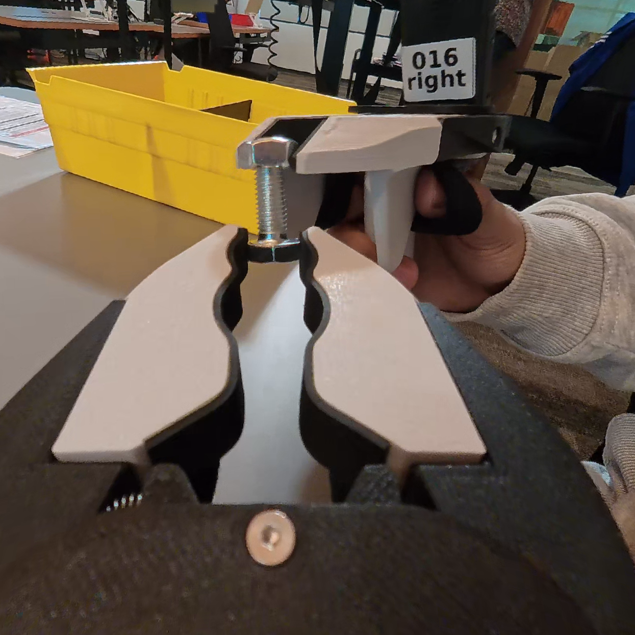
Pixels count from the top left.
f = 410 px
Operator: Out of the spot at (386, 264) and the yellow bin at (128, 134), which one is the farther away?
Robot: The yellow bin at (128, 134) lies farther out.
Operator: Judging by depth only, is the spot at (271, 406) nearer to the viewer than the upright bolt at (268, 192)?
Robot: no
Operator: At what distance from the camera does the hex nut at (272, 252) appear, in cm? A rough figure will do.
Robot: 12 cm, roughly.
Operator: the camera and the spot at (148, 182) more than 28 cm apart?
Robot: yes
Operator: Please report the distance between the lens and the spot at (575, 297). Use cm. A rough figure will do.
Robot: Roughly 26 cm.
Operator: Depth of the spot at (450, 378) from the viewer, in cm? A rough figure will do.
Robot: Its depth is about 8 cm.
